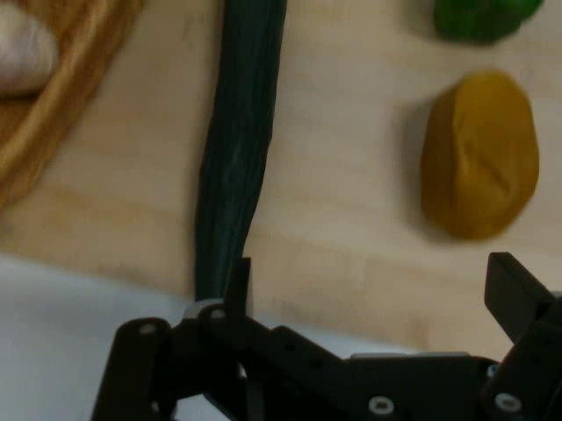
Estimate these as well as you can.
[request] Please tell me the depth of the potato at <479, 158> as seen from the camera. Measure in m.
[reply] 0.278
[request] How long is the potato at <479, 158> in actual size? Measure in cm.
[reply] 9.3
